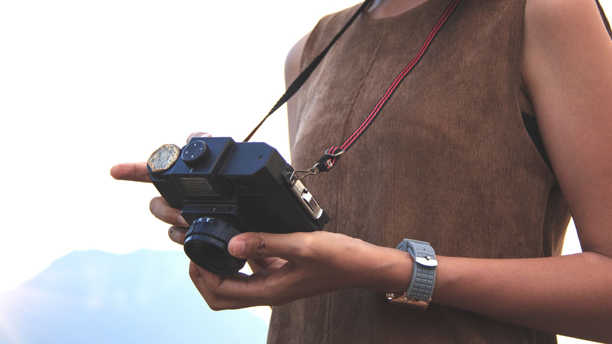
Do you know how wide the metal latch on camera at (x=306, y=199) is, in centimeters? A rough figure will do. 1 centimeter
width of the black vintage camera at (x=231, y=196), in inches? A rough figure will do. 5 inches
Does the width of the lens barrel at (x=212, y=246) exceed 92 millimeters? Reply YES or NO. NO
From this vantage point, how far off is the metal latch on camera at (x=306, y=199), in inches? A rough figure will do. 17 inches
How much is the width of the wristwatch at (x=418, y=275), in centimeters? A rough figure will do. 4 centimeters
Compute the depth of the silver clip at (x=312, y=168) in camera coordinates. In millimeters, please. 462 millimeters
